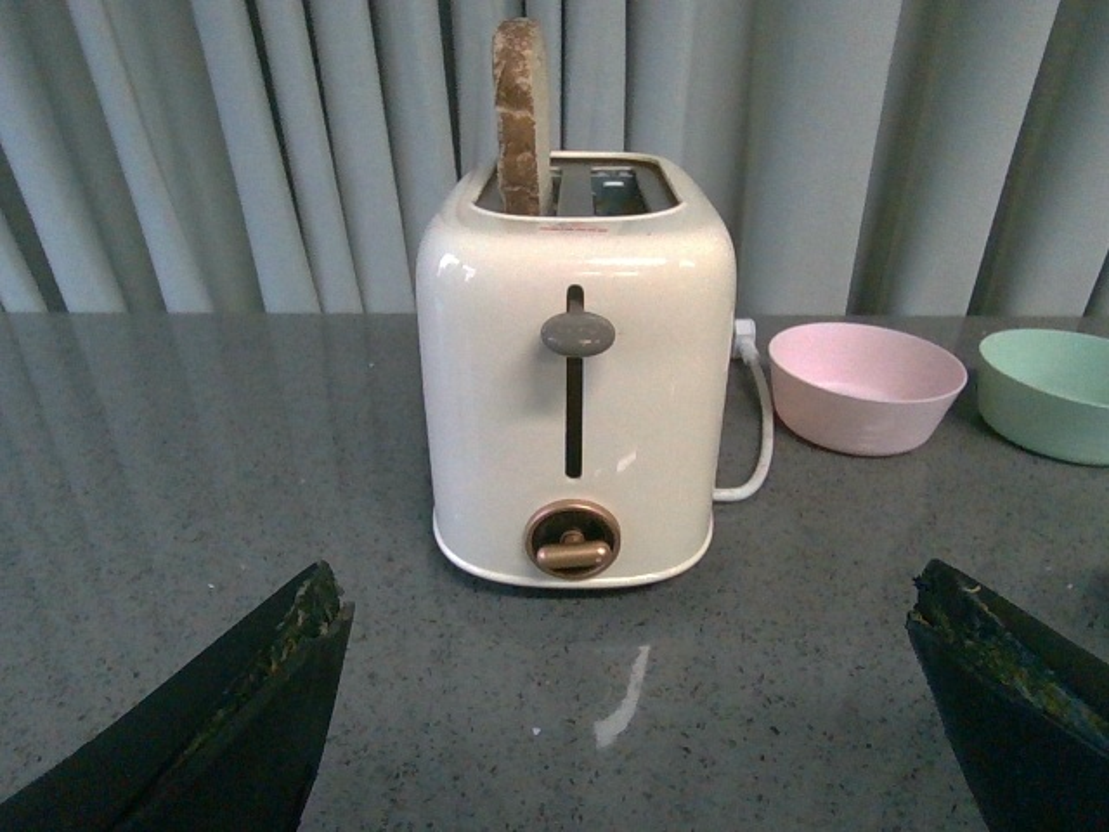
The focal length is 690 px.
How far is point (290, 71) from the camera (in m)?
0.51
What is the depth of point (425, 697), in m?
0.27
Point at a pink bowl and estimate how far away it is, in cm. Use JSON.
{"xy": [898, 382], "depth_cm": 46.8}
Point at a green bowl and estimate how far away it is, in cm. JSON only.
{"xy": [1068, 423], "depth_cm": 39.5}
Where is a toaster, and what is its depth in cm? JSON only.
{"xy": [576, 325], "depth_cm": 22.0}
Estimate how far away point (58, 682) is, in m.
0.27
